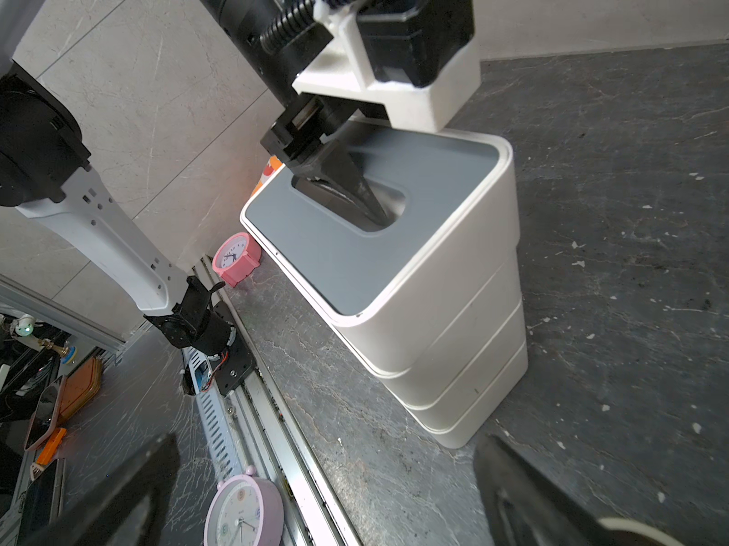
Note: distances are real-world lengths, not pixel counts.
> How much is the distance from the spot at pixel (x=428, y=272) to the spot at pixel (x=392, y=108)? Spell it out.
Seven centimetres.
> Camera-wise, the spot at pixel (x=42, y=37) or the spot at pixel (x=392, y=108), which is closer?
The spot at pixel (x=392, y=108).
> Okay, the spot at pixel (x=164, y=145) versus the spot at pixel (x=69, y=151): which one's closer to the camera?
The spot at pixel (x=69, y=151).
> How far from the camera would you say the spot at pixel (x=300, y=110) is? Spell it out.
Seventeen centimetres.
> Depth of the spot at pixel (x=218, y=288) from the viewer? Spell it out.
Sixty centimetres.
> How far away from the viewer does the spot at pixel (x=428, y=272) sit? Spell it out.
Fifteen centimetres.
> Let me check the distance from the spot at pixel (x=42, y=37) to the spot at pixel (x=300, y=110). Spell it out.
Sixty-five centimetres.
